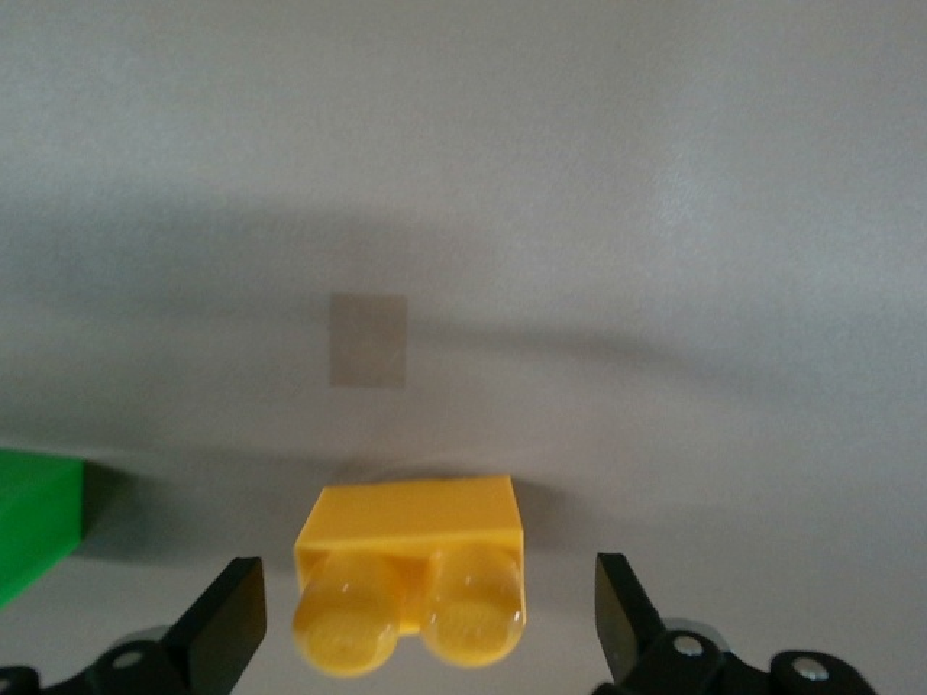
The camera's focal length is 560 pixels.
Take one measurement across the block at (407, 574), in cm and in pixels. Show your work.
True size: about 4.7 cm
Edges: (401, 483), (411, 633)
Size in pixels = sqrt((411 - 401)^2 + (633 - 483)^2) = 150 px
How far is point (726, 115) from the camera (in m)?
0.173
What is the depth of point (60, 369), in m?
0.176
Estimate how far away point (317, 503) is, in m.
0.178
